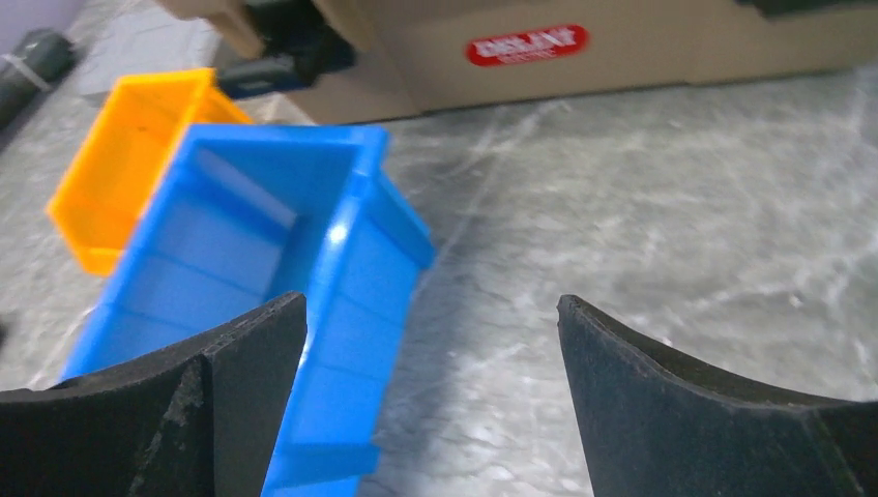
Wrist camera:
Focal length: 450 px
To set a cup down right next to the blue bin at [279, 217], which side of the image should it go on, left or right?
Left.
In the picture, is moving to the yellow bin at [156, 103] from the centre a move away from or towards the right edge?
Away from.
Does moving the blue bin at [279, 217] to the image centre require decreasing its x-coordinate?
No.
